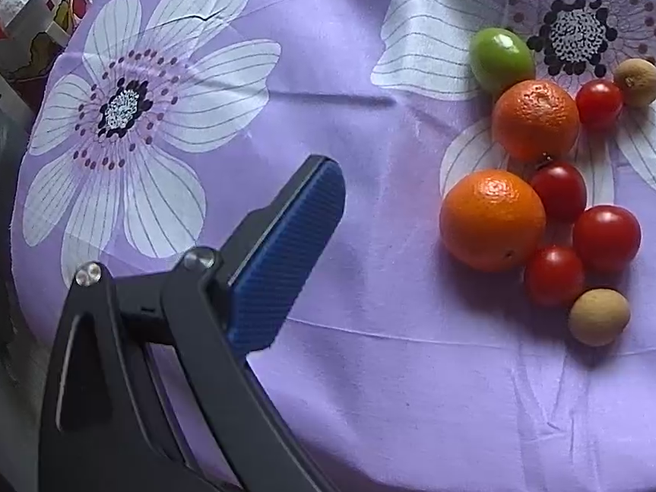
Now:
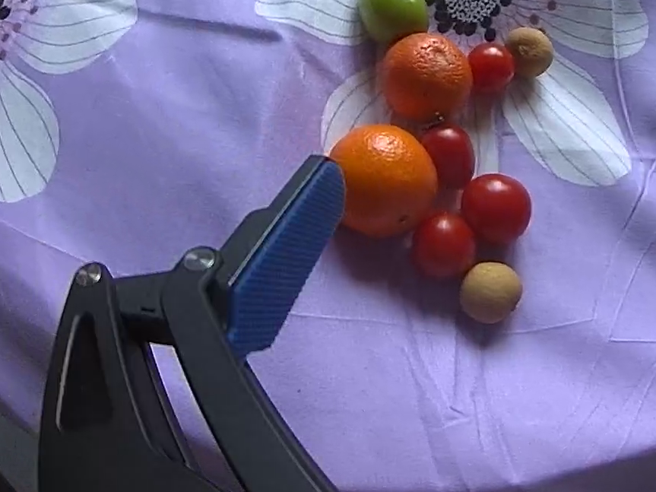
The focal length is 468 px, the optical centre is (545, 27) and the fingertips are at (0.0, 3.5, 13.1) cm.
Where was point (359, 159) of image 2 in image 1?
[464, 204]
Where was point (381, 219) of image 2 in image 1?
[488, 255]
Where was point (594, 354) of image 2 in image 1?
out of view
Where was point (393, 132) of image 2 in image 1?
[498, 176]
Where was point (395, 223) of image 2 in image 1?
[502, 258]
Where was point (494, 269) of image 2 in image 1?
[601, 295]
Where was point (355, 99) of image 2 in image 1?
[472, 148]
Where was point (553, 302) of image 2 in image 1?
out of view
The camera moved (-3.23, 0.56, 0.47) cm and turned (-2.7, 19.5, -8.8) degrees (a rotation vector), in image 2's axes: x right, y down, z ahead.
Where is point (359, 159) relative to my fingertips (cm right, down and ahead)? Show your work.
Match in image 1: (464, 204)
Lens distortion: too large to triangulate
Depth: about 15.3 cm
Right of the camera: about -6.7 cm
Down from the camera: about 4.7 cm
From the fingertips = (right, down, depth) - fingertips = (-6.7, 4.7, 15.3) - (0.0, 3.5, 13.1) = (-6.7, 1.2, 2.2) cm
Is that point where the fingertips would close? no
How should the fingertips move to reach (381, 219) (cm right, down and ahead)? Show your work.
Match in image 1: (488, 255)
Lens distortion: too large to triangulate
Depth: about 15.3 cm
Right of the camera: about -6.0 cm
Down from the camera: about 7.0 cm
From the fingertips = (right, down, depth) - fingertips = (-6.0, 7.0, 15.3) - (0.0, 3.5, 13.1) = (-6.0, 3.5, 2.2) cm
Is that point where the fingertips would close? no
